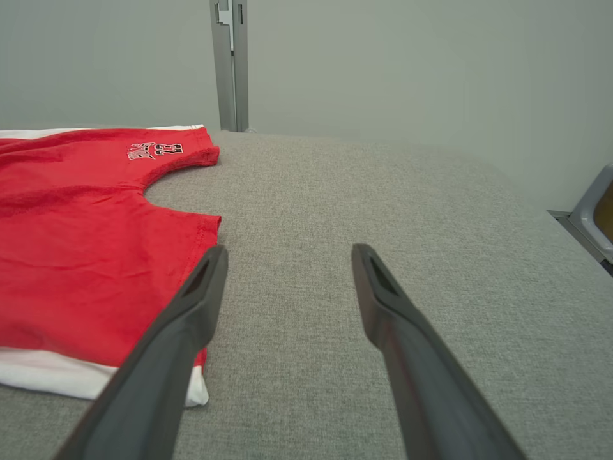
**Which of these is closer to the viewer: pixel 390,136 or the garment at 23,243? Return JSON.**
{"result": "garment at 23,243"}

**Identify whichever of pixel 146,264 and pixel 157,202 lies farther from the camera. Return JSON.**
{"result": "pixel 157,202"}

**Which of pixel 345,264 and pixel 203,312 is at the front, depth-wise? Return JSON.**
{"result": "pixel 203,312"}

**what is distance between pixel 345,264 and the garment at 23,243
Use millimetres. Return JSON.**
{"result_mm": 242}

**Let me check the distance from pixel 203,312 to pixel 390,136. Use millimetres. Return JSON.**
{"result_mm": 770}

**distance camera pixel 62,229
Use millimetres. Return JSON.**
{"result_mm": 224}

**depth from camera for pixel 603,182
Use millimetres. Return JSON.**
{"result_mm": 841}

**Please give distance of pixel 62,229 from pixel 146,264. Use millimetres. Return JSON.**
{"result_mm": 88}

